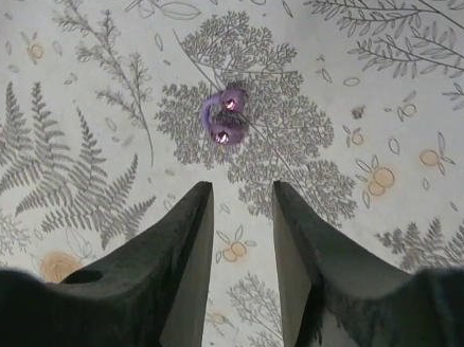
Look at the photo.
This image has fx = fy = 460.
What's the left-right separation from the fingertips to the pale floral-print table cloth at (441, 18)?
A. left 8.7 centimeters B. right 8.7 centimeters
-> B
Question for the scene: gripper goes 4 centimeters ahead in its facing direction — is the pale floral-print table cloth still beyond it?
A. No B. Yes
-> B
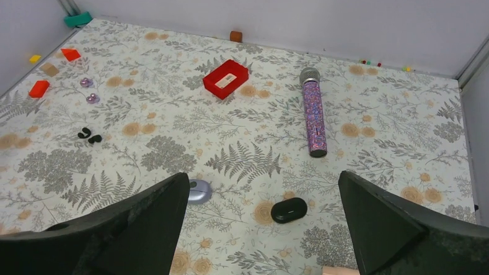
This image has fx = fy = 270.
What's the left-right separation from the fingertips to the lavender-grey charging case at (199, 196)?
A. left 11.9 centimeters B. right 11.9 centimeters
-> A
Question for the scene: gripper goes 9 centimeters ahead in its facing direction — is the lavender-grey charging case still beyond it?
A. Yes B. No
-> A
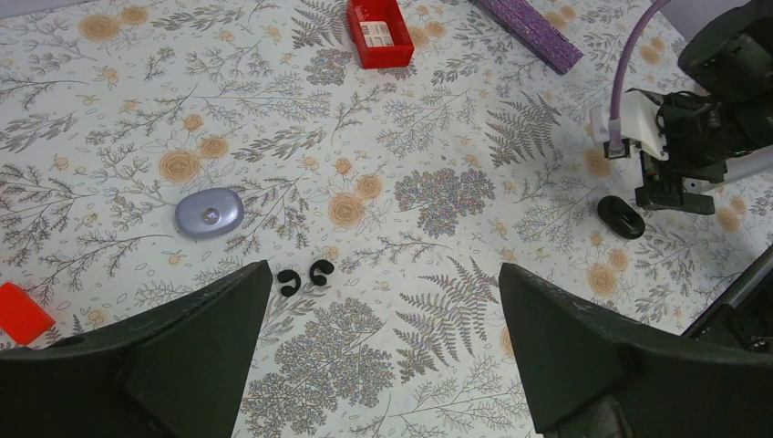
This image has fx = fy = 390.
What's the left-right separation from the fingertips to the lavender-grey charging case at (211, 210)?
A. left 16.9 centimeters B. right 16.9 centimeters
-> A
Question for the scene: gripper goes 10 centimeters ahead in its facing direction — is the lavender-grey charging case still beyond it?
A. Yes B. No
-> A
